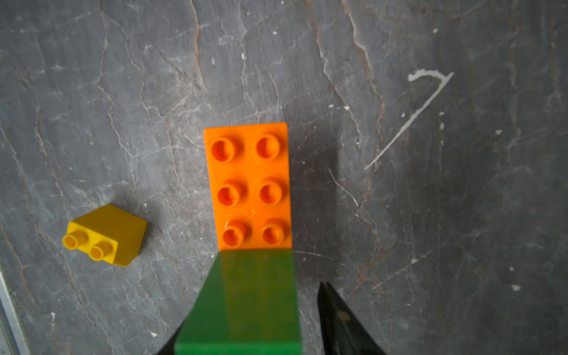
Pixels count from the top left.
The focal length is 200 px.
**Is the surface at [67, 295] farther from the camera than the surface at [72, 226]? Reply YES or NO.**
YES.

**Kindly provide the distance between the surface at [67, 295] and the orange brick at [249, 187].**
About 8.1 in, straight-line.

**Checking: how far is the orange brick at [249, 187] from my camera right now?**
Close to 3.1 in.

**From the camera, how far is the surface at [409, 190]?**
Somewhere near 5.2 in.

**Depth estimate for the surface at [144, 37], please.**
Roughly 4.6 in.

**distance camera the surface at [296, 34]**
Approximately 4.5 in.

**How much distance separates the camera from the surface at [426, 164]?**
It's roughly 5.0 in from the lens.

